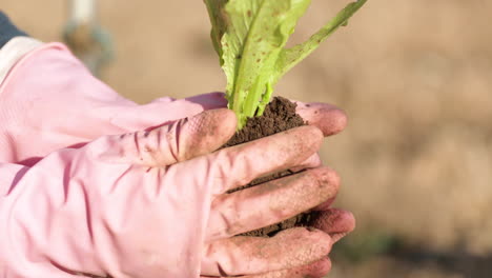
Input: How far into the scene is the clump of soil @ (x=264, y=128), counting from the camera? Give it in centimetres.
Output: It's 46.2 centimetres away.
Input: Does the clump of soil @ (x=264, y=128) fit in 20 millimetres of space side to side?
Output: Nope.
